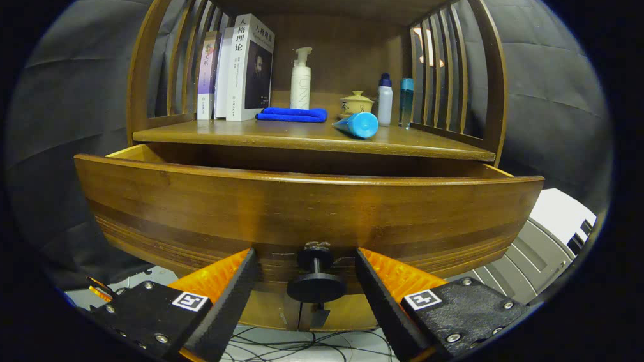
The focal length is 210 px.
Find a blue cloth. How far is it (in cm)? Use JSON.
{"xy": [314, 115], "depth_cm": 40.7}
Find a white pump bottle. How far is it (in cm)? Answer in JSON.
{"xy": [300, 74], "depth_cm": 43.2}
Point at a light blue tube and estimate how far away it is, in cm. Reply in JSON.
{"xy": [360, 124], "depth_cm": 22.6}
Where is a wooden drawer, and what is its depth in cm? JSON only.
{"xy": [193, 202], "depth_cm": 13.5}
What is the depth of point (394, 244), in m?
0.141
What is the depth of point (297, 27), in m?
0.483
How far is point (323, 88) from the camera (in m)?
0.543
